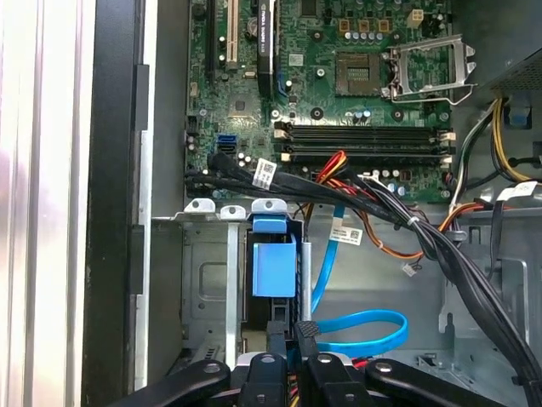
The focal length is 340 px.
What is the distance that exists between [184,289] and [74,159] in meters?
0.168

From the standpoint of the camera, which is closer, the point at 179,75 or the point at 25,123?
the point at 179,75

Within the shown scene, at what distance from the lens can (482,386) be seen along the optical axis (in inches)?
10.43

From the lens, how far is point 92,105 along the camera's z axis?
152 mm

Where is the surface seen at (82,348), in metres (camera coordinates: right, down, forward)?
(-0.083, 0.064, 0.146)

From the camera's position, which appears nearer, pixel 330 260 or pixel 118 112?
pixel 118 112

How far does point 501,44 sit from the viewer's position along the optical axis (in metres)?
0.257

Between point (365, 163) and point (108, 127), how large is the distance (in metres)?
0.214

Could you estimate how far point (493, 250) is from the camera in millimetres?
234

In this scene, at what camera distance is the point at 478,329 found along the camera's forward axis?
0.258 m

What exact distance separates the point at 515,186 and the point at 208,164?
0.749 ft

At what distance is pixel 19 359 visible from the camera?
0.317m

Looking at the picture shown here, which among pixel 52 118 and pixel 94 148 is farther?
pixel 52 118

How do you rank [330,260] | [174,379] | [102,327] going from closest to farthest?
1. [174,379]
2. [102,327]
3. [330,260]

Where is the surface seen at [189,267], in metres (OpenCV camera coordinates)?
(-0.077, 0.060, 0.316)

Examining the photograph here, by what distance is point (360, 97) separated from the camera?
31.4 centimetres

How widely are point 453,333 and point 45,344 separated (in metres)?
0.389

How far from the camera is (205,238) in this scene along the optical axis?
1.044 ft

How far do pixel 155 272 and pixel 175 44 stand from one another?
7.16 inches

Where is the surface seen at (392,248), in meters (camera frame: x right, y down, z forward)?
(0.114, 0.042, 0.316)

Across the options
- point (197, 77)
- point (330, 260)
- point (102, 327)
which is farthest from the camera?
point (197, 77)

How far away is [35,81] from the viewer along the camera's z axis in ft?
1.086

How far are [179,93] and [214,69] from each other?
0.048 m
